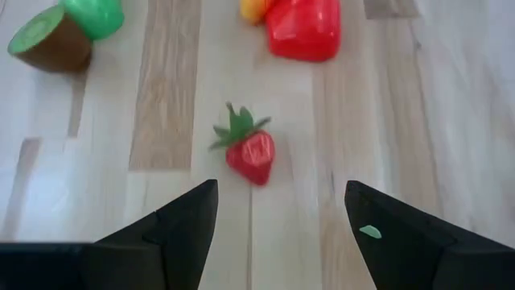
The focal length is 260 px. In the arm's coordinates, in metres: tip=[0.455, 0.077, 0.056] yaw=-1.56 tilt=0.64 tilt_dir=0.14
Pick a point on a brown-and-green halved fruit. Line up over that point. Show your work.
Brown-and-green halved fruit: at (52, 40)
Where the gripper would land: (282, 200)
Gap right in the picture ≈ -0.154 m
Gap up in the picture ≈ 0.103 m
Picture right, in the arm's axes = (cos(yaw), sin(yaw)) = (cos(-1.56), sin(-1.56)) = (0.011, -1.000)
Picture up, in the arm's axes = (-sin(yaw), cos(yaw)) = (1.000, 0.011)
Move = gap right × picture right + gap up × picture up = -0.154 × (0.011, -1.000) + 0.103 × (1.000, 0.011) = (0.101, 0.155) m
Target = tip + move = (0.455, 0.077) + (0.101, 0.155) = (0.556, 0.232) m
Distance to move = √(0.101² + 0.155²) = 0.185 m
Lined up to begin with (within 0.02 m)? 0.185 ≥ 0.02, so no
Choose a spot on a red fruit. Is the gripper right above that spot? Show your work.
Red fruit: at (304, 30)
Where the gripper would land: (282, 200)
Gap right in the picture ≈ 0.017 m
Gap up in the picture ≈ 0.112 m
Picture right, in the arm's axes = (cos(yaw), sin(yaw)) = (cos(-1.56), sin(-1.56)) = (0.011, -1.000)
Picture up, in the arm's axes = (-sin(yaw), cos(yaw)) = (1.000, 0.011)
Move = gap right × picture right + gap up × picture up = 0.017 × (0.011, -1.000) + 0.112 × (1.000, 0.011) = (0.112, -0.016) m
Target = tip + move = (0.455, 0.077) + (0.112, -0.016) = (0.567, 0.061) m
Distance to move = √(0.112² + (-0.016)²) = 0.113 m
Lined up (within 0.02 m)? 0.113 ≥ 0.02, so no
